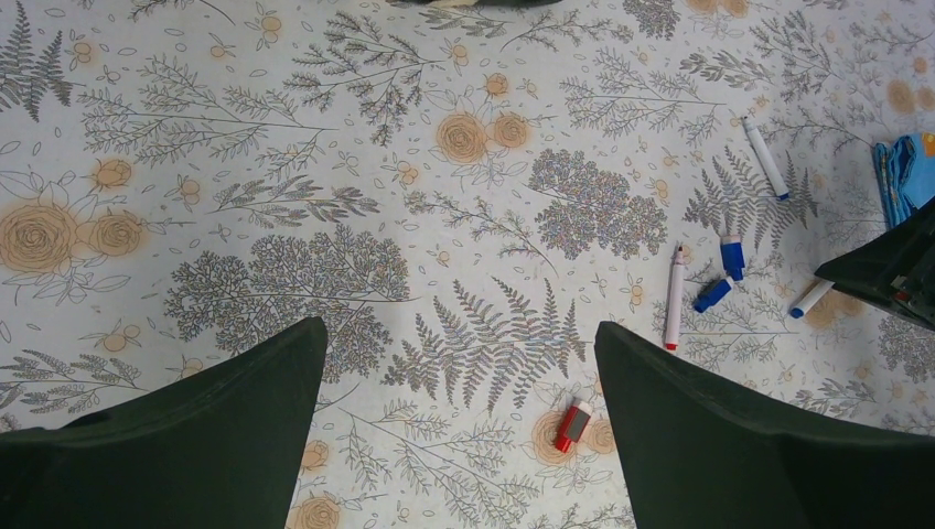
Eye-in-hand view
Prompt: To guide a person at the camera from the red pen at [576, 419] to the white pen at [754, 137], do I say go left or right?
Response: Right.

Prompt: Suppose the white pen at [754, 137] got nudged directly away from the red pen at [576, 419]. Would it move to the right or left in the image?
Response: Right.

